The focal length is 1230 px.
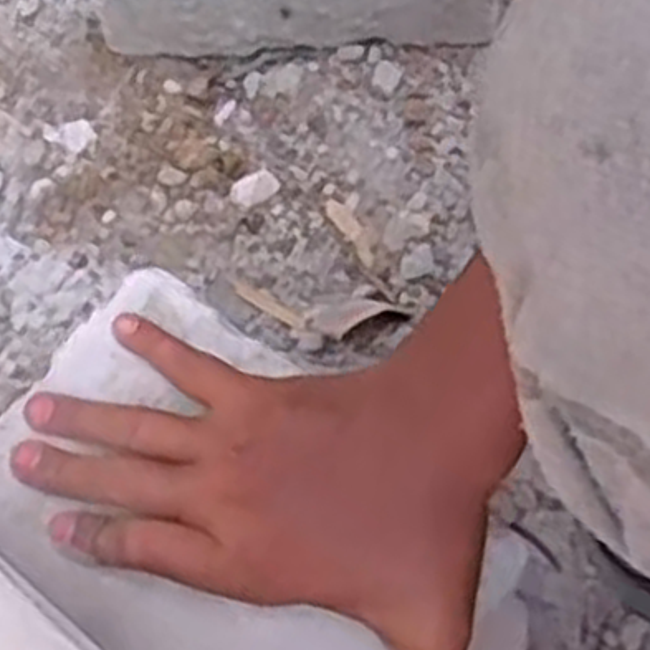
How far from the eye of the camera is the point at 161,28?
0.691 metres

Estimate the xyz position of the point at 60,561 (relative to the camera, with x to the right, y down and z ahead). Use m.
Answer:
(-0.100, 0.088, 0.477)

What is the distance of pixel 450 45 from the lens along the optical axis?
2.356ft

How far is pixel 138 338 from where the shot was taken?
1.643 ft

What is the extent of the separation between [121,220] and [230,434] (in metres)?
0.255

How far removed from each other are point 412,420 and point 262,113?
32.3cm

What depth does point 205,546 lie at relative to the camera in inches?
18.05

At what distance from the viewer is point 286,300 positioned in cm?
66.7

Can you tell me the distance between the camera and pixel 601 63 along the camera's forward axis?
0.691 ft

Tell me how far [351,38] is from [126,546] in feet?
1.193

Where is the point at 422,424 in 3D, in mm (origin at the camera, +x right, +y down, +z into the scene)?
(34, 34, 441)

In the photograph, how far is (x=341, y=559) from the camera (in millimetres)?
449

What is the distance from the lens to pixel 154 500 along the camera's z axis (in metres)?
0.466

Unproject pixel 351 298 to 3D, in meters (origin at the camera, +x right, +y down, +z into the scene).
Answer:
(0.014, -0.015, 0.661)

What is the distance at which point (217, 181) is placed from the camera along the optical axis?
2.281ft

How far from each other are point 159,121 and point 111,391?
0.252m
